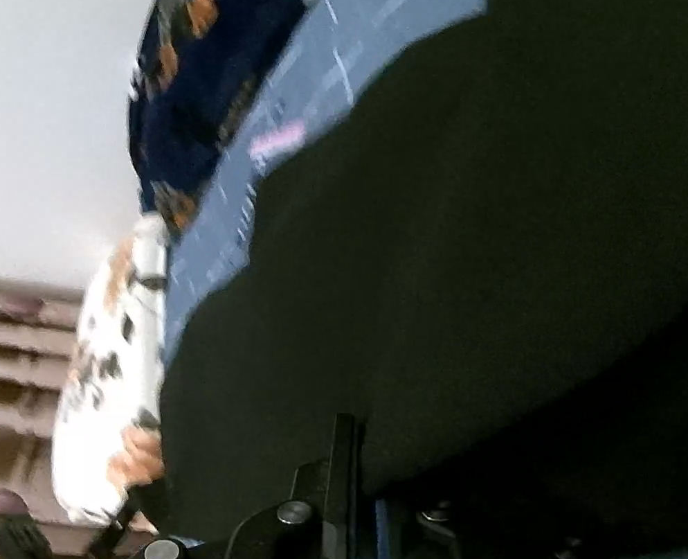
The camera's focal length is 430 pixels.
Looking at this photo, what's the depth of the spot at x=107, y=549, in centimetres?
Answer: 26.0 cm.
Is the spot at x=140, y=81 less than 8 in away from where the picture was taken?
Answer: No.
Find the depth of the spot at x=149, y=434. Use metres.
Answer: 0.601 m.
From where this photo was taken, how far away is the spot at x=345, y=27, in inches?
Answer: 9.9 in.
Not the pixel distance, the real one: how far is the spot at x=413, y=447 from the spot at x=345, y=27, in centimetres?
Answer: 26.7 cm.
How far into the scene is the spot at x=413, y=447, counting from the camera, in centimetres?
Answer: 8.6 cm.
